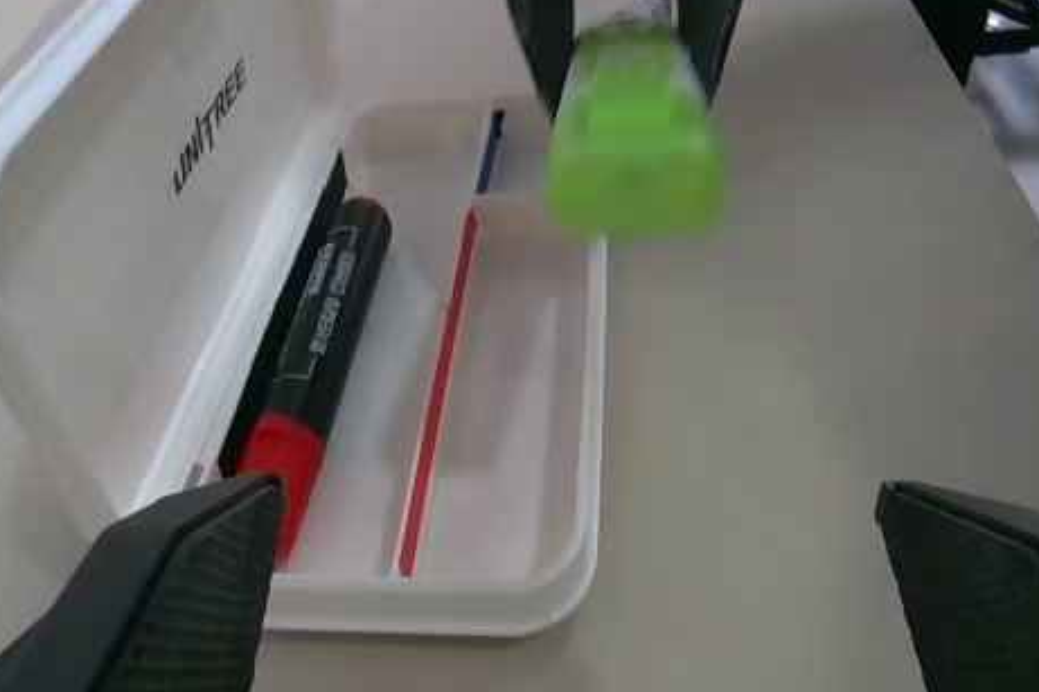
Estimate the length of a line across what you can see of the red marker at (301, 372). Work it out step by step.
Real size ≈ 1.8 cm
Edge pixels: (279, 364), (342, 387)
Apparent size = √((342 − 279)² + (387 − 364)²) = 67 px
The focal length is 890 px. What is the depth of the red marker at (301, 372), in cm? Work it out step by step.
Depth = focal length × real size ÷ apparent size = 890 × 1.8 ÷ 67 = 23.9 cm
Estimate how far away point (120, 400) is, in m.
0.19
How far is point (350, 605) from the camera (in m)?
0.19
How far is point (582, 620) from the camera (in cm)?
19.0
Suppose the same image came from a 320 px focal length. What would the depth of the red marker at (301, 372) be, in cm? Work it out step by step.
Depth = focal length × real size ÷ apparent size = 320 × 1.8 ÷ 67 = 8.6 cm
